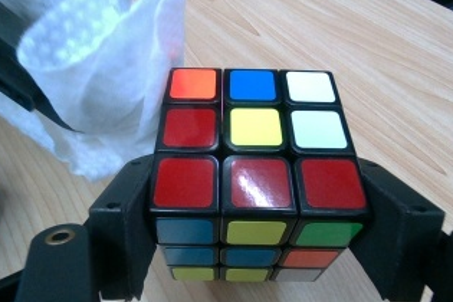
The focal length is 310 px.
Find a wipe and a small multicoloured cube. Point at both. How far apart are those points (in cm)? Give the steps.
Wipe: at (102, 42), depth ≈ 8.0 cm
Small multicoloured cube: at (259, 207), depth ≈ 6.8 cm
Difference in the image plane ≈ 5.6 cm
Depth difference = 8.0 - 6.8 = 1.2 cm
Straight-line distance = √(difference in the image plane² + depth difference²) = √(5.6² + 1.2²) = 5.7 cm
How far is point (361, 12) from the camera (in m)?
0.30
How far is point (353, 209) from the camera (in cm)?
6.9
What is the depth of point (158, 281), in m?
0.15
